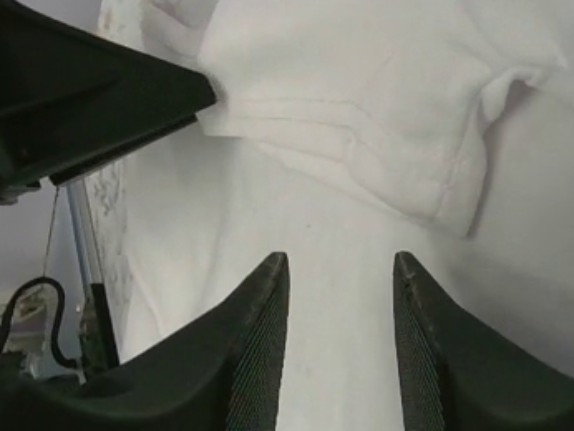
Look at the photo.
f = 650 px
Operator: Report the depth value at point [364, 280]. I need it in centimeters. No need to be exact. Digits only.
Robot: 19
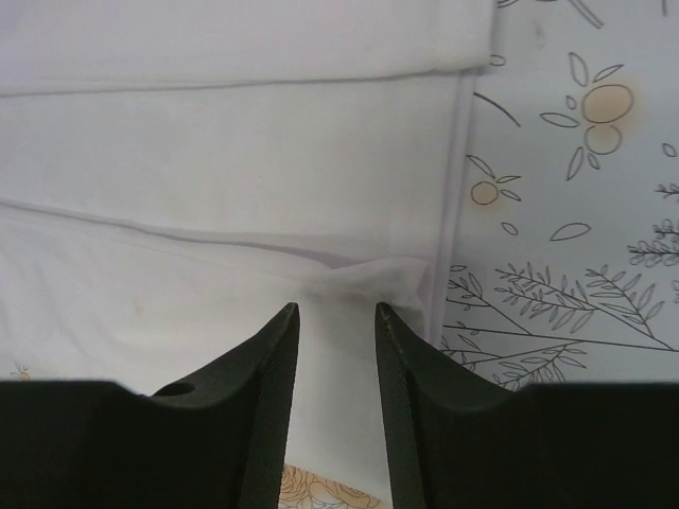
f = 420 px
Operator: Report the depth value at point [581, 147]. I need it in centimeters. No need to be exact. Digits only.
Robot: 13
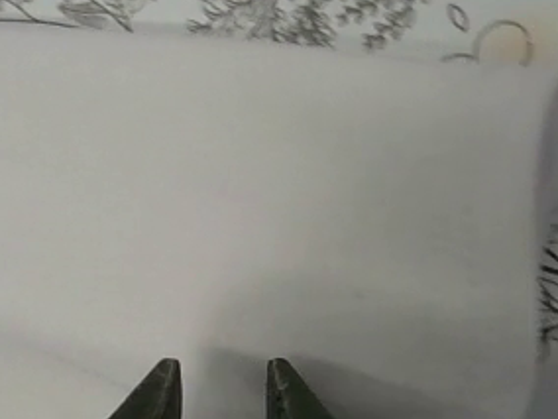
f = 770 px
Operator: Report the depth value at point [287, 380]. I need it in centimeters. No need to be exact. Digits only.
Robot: 13
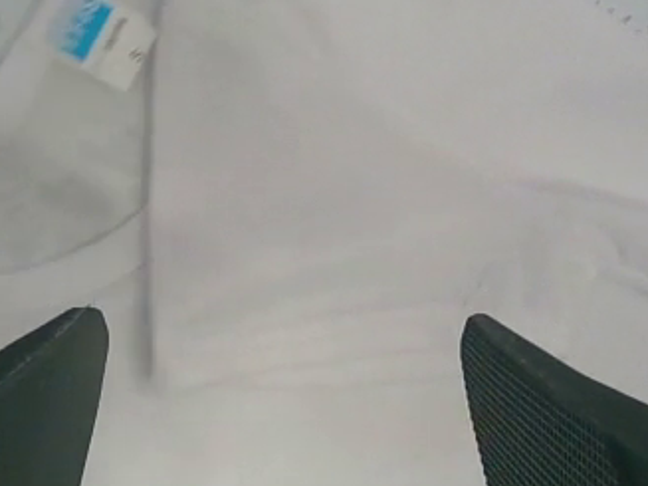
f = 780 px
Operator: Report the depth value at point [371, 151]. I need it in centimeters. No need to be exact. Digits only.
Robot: 29
